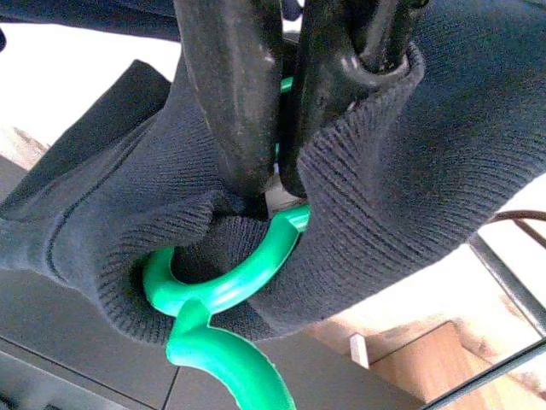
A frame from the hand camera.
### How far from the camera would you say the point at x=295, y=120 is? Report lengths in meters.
Approximately 0.065 m.

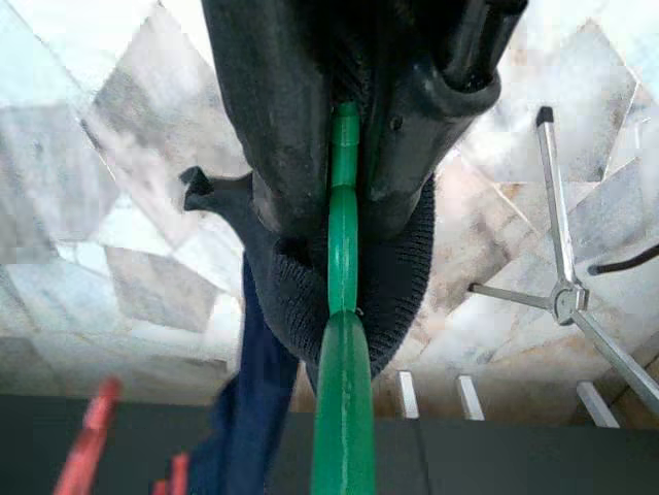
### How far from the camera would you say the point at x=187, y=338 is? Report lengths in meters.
Approximately 1.207 m.

